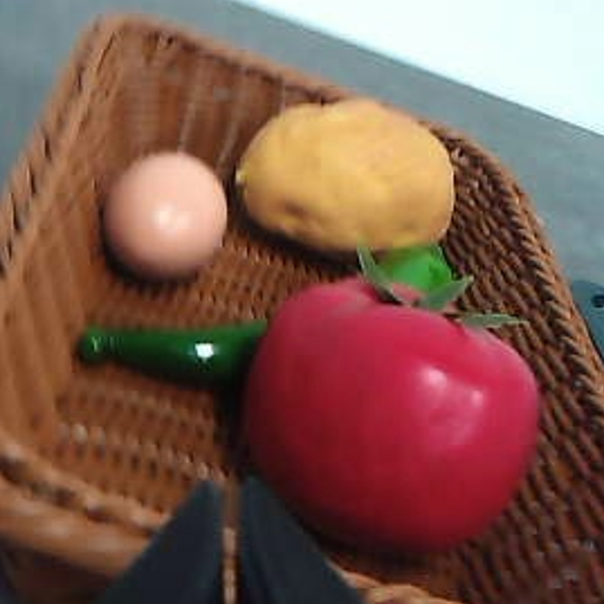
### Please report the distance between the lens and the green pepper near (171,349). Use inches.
12 inches

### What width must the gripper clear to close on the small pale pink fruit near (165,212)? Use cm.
4 centimeters

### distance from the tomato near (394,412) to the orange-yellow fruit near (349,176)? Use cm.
15 centimeters

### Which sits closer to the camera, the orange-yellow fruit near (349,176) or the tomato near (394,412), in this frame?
the tomato

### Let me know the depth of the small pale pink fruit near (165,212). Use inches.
13 inches

